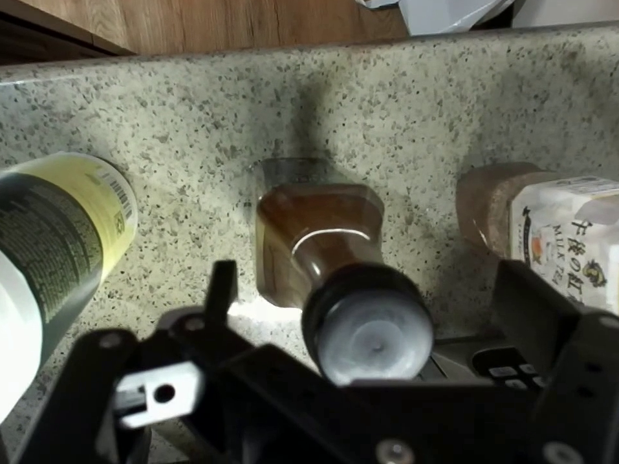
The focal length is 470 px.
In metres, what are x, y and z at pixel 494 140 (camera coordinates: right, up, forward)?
(0.138, 0.069, 0.365)

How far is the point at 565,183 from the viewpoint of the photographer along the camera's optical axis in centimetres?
28.2

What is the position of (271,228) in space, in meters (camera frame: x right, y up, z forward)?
(-0.018, 0.002, 0.220)

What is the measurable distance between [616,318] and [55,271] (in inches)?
7.13

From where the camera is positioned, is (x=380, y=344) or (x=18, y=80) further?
(x=18, y=80)

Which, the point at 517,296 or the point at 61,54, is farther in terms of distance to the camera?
the point at 61,54

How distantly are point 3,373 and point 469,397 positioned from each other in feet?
0.444

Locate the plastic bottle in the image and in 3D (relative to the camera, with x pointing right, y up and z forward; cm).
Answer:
[574,238], at (12.9, -0.3, 24.0)

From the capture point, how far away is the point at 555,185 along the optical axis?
279 mm

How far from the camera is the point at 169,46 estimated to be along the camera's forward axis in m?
1.087

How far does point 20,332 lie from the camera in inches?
5.78

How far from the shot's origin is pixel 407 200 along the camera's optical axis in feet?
1.201

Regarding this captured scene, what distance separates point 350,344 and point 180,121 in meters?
0.231

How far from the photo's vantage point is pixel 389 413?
0.088 metres

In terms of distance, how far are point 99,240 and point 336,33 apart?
1.035 m

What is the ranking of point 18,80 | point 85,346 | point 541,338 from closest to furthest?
point 85,346, point 541,338, point 18,80

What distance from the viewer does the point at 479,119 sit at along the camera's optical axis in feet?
1.176

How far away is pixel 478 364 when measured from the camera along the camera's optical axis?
33.7 cm
